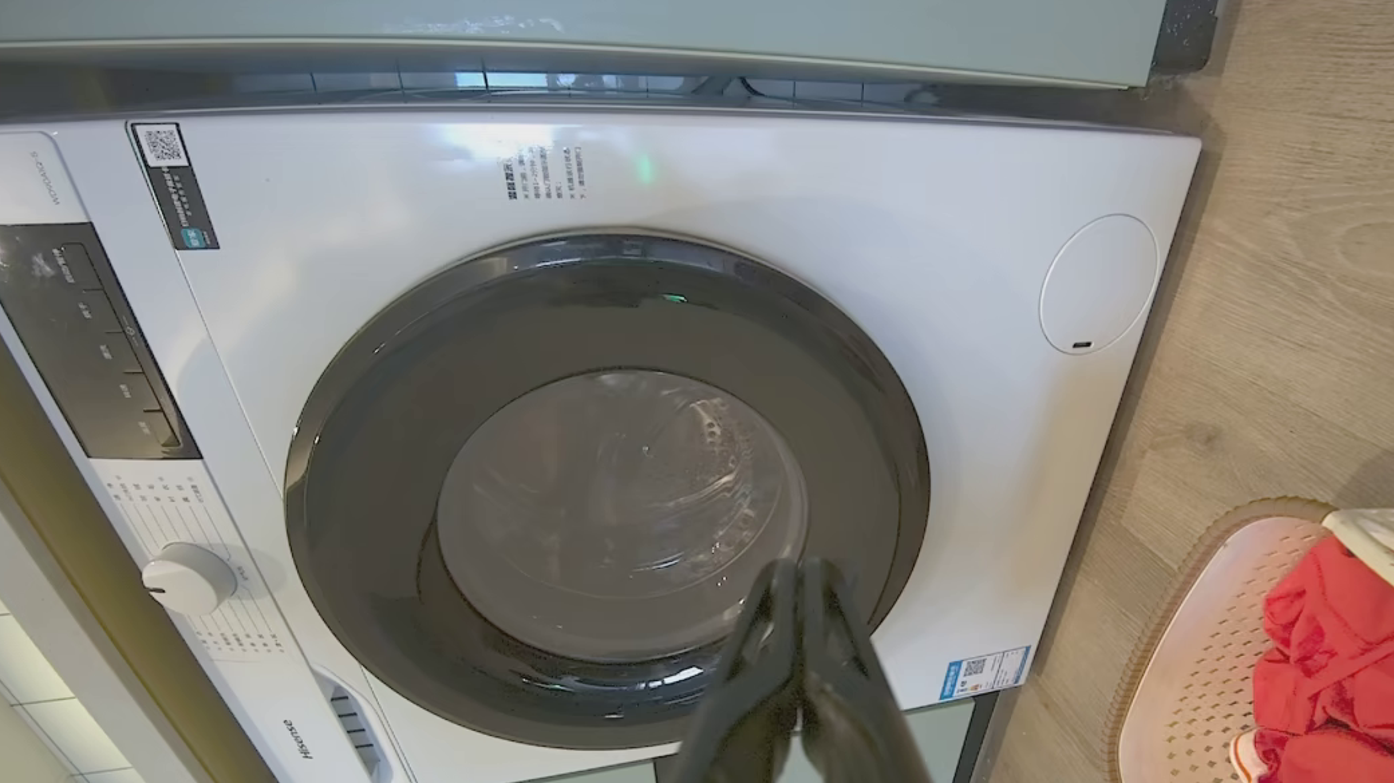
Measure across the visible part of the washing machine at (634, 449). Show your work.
Real size ~ 83.7 cm
Opposite edges: (75, 458), (1104, 442)
Size in pixels = sqrt((1104 - 75)**2 + (458 - 442)**2) = 1029 px
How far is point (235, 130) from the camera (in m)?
0.378
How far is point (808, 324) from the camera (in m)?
0.470
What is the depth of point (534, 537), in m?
0.564
